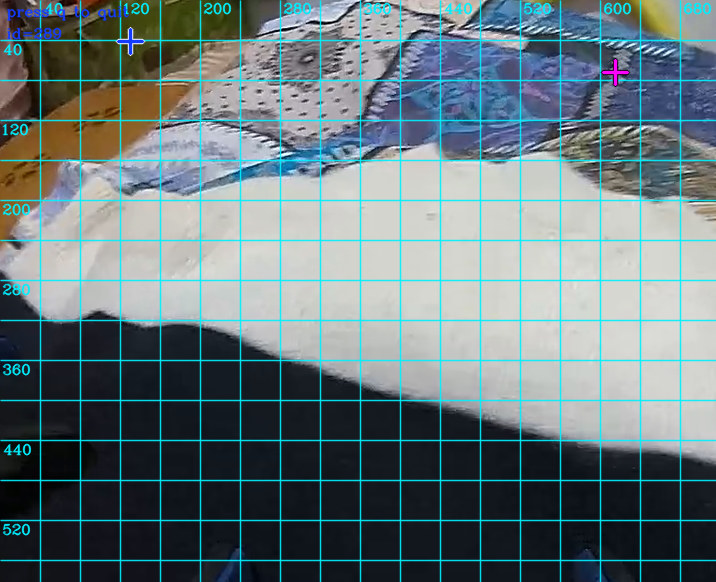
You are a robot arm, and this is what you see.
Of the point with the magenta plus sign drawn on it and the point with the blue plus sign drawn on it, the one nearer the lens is the point with the magenta plus sign drawn on it.
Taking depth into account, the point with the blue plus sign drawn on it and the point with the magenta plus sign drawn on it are 120 centimeters apart.
